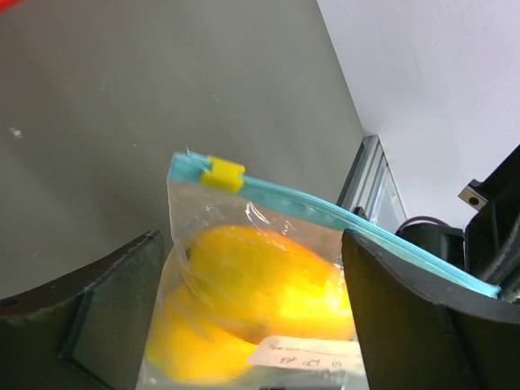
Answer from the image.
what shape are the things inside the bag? Rounded, roughly oval
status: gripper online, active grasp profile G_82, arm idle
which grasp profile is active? The active grasp profile is G_82.
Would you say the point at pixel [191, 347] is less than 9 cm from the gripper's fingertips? Yes.
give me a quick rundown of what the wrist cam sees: A clear zip bag with yellow-orange items inside is between two black gripper fingers, over a plain grey surface. There's a white wall at upper right, with a metal strip and some black equipment on the right side. A bit of something red shows at the top left corner.
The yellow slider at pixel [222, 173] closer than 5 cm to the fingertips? Yes.
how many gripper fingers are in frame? Two gripper fingers are in frame.
